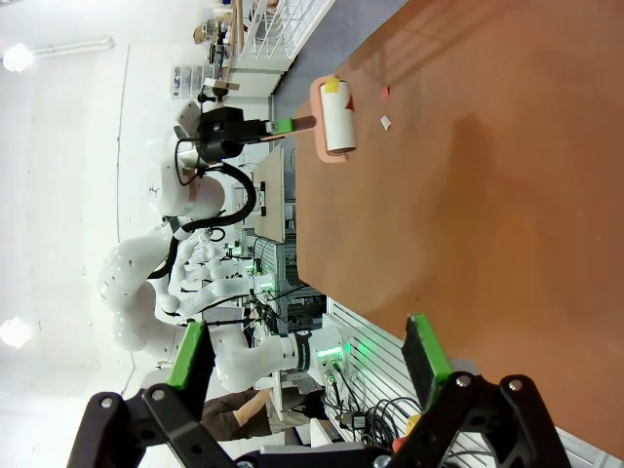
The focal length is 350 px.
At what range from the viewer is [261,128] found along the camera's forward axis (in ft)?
1.75

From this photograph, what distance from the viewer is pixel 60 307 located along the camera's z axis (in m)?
3.01

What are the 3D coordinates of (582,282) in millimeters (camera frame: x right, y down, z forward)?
(263, 40, 271)

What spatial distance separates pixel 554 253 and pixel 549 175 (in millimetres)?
82

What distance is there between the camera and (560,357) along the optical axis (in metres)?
0.29

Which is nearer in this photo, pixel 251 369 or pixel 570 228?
pixel 570 228

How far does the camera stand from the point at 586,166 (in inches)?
10.27

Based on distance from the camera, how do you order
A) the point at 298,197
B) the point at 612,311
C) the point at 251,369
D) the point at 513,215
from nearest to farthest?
1. the point at 612,311
2. the point at 513,215
3. the point at 251,369
4. the point at 298,197

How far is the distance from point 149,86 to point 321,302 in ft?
9.53

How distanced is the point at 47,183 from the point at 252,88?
2.42 metres

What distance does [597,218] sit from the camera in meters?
0.25

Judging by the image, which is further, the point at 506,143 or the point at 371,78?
the point at 371,78

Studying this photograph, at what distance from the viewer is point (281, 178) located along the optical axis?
5.818 ft

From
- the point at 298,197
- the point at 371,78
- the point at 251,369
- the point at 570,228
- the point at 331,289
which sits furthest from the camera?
the point at 298,197

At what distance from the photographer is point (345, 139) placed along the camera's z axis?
0.51m

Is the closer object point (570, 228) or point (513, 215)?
point (570, 228)

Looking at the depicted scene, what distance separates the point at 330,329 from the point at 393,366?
28.7 centimetres

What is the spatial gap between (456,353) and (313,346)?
0.54 meters

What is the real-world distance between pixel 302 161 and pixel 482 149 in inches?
33.25

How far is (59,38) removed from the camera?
2.65 meters

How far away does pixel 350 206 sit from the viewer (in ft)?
2.79

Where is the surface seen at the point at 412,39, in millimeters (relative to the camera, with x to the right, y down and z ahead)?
(178, -358, 539)

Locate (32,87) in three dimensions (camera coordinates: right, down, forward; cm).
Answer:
(-311.7, -171.0, 275.6)
